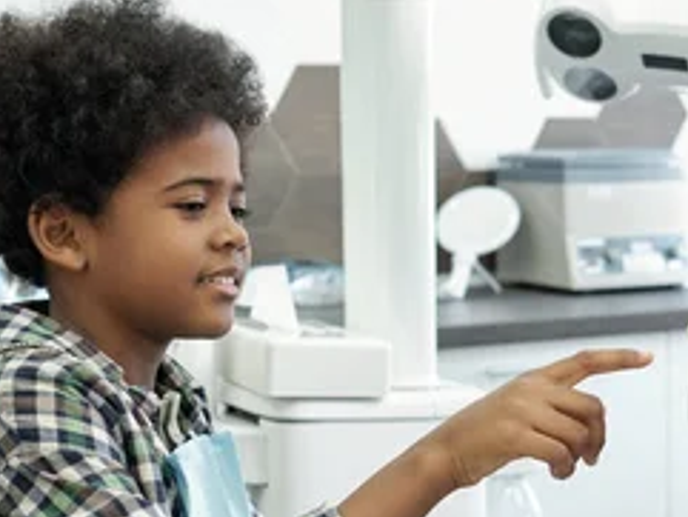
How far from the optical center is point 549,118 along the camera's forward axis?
3634 mm

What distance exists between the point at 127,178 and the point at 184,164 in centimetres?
5

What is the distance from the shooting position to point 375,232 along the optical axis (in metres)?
2.18

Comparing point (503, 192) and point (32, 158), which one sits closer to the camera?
point (32, 158)

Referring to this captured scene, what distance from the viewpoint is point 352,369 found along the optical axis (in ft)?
6.88

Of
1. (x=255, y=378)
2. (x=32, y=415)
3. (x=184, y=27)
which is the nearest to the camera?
(x=32, y=415)

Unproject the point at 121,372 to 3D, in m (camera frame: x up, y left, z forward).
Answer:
(-0.10, 0.19, 1.61)

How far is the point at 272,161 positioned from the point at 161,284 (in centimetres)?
173

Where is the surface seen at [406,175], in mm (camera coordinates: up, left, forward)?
(95, -72, 2149)

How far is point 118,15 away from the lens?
1807 mm

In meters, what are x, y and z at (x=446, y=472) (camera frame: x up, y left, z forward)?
(-0.17, -0.08, 1.49)

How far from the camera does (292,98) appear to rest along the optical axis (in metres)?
3.41

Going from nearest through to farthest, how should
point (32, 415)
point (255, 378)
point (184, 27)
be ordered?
point (32, 415)
point (184, 27)
point (255, 378)

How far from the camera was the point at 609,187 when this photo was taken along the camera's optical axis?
3325 millimetres

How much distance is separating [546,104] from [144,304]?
205cm

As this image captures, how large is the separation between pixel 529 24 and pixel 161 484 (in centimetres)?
217

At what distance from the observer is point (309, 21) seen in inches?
134

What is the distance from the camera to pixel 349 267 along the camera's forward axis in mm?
2214

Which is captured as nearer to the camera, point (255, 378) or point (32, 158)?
point (32, 158)

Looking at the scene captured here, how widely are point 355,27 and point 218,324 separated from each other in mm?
560

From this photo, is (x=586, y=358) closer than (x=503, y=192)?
Yes

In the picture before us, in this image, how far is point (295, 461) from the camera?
2086mm

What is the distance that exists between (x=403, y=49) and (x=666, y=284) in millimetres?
1381
